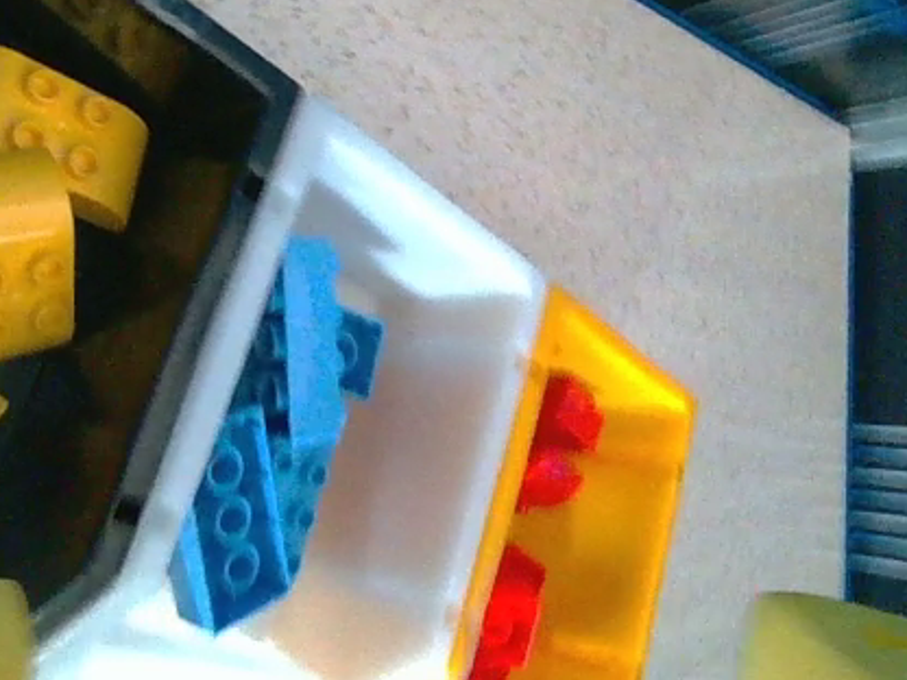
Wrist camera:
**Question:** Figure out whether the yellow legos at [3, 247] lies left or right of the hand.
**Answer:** Left.

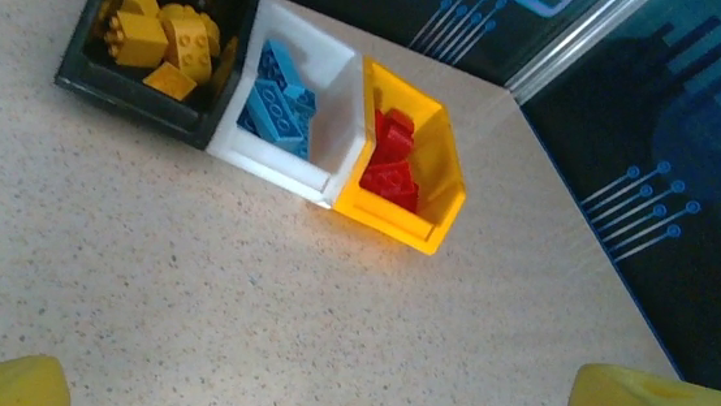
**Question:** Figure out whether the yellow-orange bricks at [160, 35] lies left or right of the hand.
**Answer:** Left.

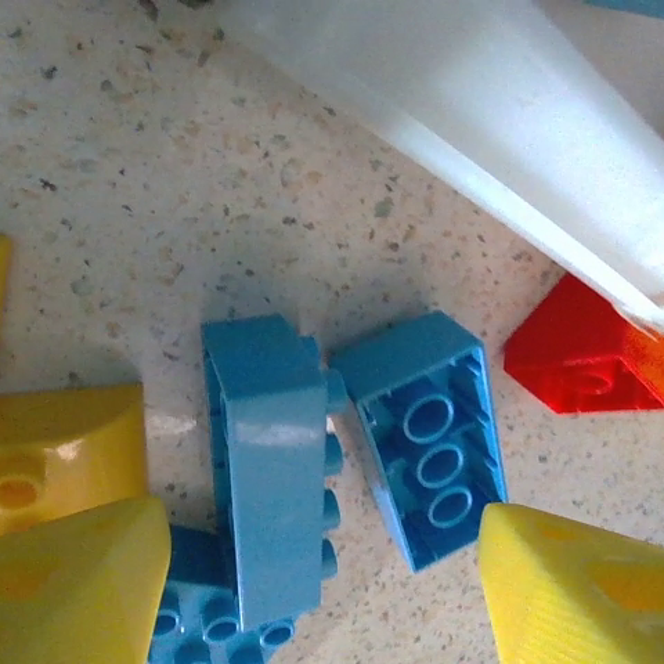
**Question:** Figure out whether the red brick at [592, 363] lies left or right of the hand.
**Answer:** Right.

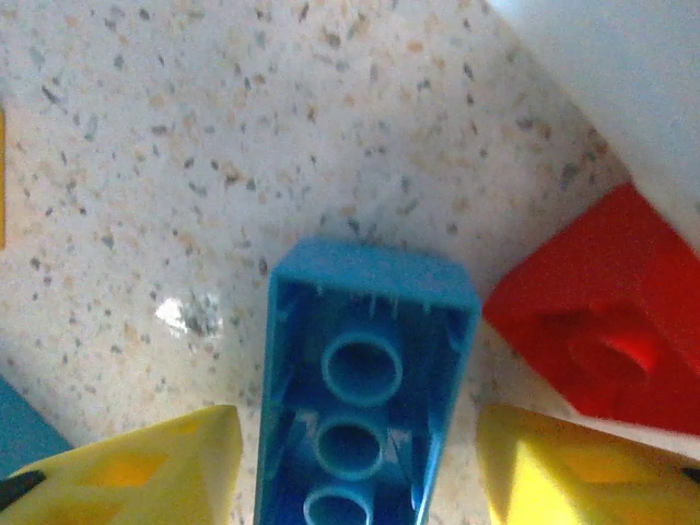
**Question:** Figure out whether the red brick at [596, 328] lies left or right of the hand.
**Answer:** Right.

